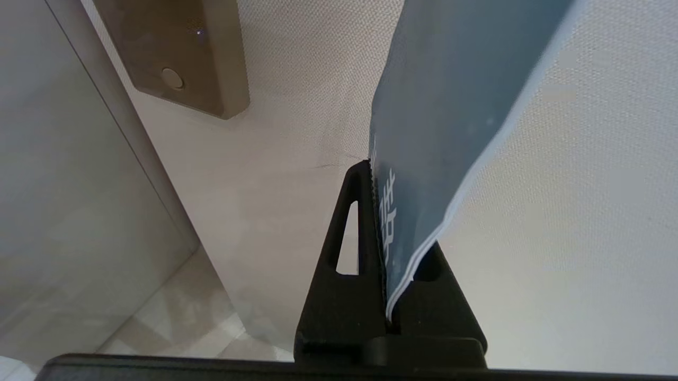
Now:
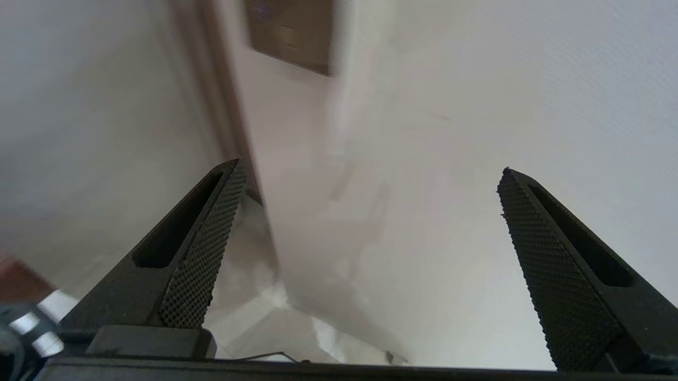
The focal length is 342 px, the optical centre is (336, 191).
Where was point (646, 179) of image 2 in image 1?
[556, 217]
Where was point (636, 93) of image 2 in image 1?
[532, 136]
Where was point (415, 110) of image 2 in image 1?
[326, 150]
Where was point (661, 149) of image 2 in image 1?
[564, 190]
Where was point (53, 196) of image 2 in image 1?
out of view
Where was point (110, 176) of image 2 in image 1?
[34, 215]
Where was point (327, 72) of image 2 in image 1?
[222, 115]
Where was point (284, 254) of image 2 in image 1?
[232, 287]
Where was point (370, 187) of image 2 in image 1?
[300, 223]
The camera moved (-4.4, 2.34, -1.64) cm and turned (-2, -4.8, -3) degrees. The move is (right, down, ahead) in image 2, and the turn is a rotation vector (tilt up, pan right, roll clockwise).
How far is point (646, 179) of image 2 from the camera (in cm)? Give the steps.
Match in image 1: (556, 217)
Lens distortion: too large to triangulate
Estimated depth ≈ 20.4 cm
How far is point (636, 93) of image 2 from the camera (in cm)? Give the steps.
Match in image 1: (532, 136)
Lens distortion: too large to triangulate
Estimated depth ≈ 17.3 cm
